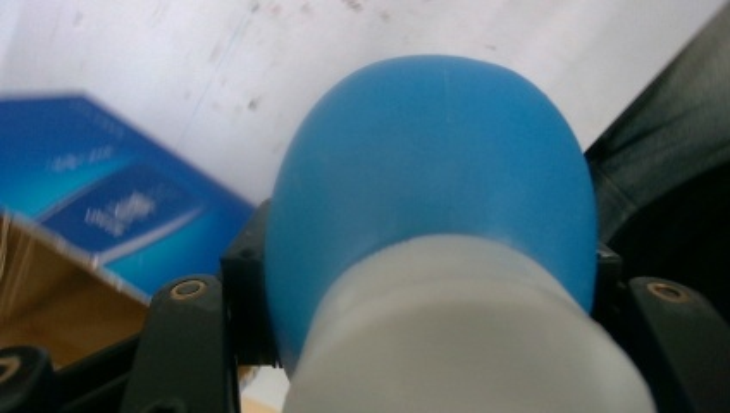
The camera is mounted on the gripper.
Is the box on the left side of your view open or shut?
The box is open, with its brown inside showing.
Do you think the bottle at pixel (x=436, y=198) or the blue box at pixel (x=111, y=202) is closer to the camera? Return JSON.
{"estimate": "bottle"}
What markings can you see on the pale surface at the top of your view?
It has scattered small dark specks and smudges.
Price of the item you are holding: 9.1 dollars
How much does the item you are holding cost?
9.1 dollars
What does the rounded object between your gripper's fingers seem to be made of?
Plastic
